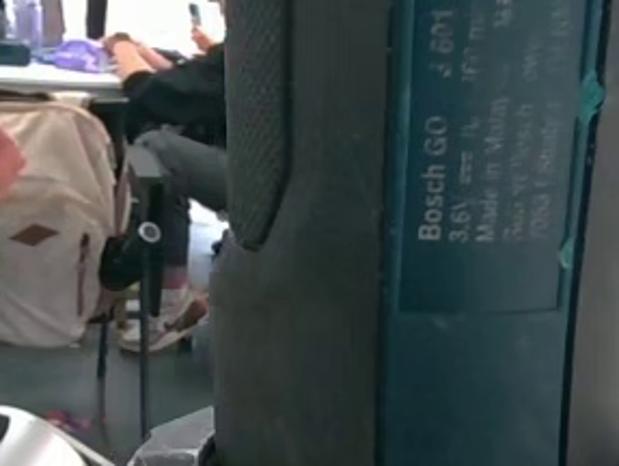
Question: How much distance separates the camera from point (464, 415)?
Answer: 0.064 metres

Question: what depth is point (527, 190) at
Answer: 0.062 metres

Question: Could you check which is nearer to the camera, point (5, 458) or point (264, 156)?
Answer: point (264, 156)

Question: Could you check if point (74, 247) is closer to the camera than 1.8 metres? Answer yes or no.
Answer: yes

